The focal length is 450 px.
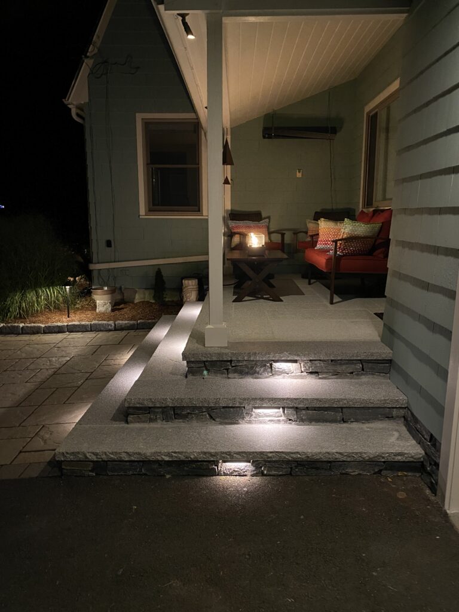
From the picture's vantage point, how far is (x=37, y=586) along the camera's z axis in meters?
1.87

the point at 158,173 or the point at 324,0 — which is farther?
the point at 158,173

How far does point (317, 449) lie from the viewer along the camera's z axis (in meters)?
2.66

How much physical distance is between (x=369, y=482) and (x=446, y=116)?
2.05 m

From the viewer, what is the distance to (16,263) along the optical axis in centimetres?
641

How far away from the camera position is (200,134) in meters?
6.86

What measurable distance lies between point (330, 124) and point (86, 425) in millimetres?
5825

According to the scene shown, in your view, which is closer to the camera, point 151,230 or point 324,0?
point 324,0

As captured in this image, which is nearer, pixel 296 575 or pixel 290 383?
pixel 296 575

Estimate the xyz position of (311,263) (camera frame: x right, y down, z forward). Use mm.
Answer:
(1062, -552, 5836)

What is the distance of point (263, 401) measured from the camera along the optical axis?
295cm

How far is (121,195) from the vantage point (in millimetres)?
6914

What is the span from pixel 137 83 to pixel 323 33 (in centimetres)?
327

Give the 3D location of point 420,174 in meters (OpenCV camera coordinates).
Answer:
(1.14, -0.79, 2.71)

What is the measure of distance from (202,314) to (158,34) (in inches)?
179

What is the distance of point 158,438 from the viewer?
9.24 ft

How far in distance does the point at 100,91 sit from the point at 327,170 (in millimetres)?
3603

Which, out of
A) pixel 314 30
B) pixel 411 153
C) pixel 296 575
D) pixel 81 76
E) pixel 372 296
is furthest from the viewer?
pixel 81 76

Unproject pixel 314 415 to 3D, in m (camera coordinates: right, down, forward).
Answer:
(0.56, 0.72, 2.97)

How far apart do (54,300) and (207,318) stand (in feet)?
10.6

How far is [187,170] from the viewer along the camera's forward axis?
758 centimetres

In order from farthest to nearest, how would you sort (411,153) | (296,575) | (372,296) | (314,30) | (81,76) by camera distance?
(81,76) → (372,296) → (314,30) → (411,153) → (296,575)

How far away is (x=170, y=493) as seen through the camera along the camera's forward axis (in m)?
2.51
